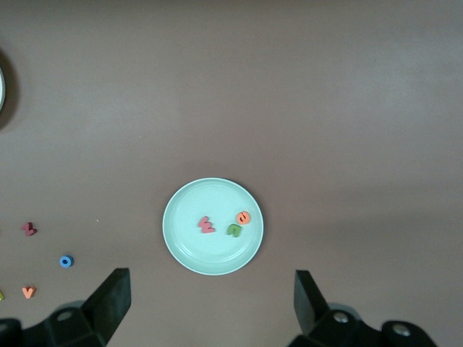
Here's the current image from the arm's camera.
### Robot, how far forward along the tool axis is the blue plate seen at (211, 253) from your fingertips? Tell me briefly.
About 398 millimetres.

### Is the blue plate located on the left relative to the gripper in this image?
Yes.

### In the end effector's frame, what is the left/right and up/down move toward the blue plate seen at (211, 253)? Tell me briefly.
It's 30 millimetres to the left and 149 millimetres down.

